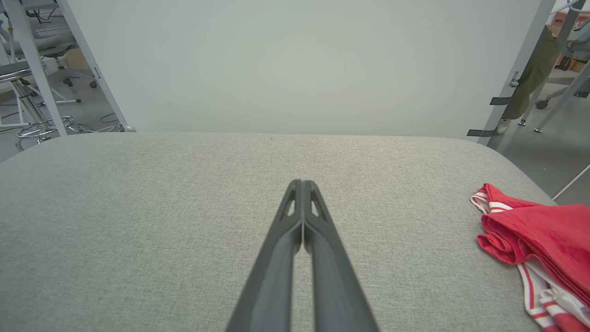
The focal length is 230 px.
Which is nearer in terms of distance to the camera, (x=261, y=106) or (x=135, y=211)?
(x=135, y=211)

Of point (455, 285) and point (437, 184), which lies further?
point (437, 184)

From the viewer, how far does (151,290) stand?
22.5 centimetres

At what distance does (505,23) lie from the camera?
454 mm

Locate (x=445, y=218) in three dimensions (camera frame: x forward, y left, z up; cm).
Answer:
(28.4, -19.2, -6.7)

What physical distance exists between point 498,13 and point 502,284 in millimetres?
540

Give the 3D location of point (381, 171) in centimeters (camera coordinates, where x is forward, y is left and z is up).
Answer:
(36.4, -14.0, -1.0)

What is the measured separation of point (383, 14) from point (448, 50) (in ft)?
0.570

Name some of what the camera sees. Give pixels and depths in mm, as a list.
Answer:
- garment [537,231]: 228 mm

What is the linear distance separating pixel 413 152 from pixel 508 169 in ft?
0.525

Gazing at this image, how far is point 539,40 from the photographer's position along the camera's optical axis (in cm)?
45.9

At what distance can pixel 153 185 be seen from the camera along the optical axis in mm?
351

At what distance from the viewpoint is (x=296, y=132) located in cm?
72.4

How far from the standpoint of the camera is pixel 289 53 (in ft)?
1.903

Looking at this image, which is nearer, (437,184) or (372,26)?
(437,184)

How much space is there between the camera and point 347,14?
50.5 cm

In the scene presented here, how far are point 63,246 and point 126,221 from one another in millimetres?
76

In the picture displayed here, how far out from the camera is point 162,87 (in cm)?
71.8
